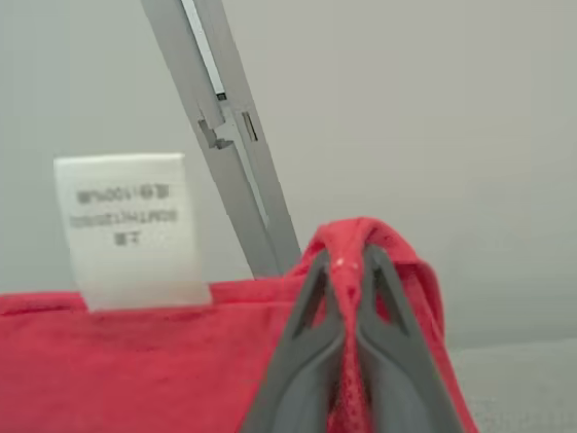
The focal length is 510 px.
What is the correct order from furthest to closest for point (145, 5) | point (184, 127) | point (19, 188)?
point (19, 188) > point (184, 127) > point (145, 5)

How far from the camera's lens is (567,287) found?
2.007 ft

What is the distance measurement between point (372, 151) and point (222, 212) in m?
0.210

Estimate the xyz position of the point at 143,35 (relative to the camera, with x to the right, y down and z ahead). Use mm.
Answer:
(-157, -196, 564)

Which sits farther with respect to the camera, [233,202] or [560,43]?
[233,202]

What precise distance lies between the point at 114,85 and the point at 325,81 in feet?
0.804

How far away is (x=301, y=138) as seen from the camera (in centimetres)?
58.6

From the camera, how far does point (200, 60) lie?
0.569m

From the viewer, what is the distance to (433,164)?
0.568 m

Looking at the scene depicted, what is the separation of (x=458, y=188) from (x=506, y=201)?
5.9 cm

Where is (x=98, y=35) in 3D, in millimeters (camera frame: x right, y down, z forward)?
(-209, -199, 574)

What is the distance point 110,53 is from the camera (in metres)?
0.582

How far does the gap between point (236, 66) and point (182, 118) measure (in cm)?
9.4

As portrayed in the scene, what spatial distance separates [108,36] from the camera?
573 millimetres

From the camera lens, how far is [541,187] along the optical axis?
556 millimetres

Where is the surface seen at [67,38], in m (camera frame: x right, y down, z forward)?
(-0.246, -0.198, 0.582)

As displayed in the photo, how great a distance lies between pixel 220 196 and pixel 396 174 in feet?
0.728

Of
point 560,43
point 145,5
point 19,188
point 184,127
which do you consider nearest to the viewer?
point 560,43

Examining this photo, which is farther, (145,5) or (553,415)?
(145,5)

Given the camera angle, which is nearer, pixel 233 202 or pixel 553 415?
pixel 553 415

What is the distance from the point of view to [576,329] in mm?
635

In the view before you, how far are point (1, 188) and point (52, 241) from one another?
3.73 inches

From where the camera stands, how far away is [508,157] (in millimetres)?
547
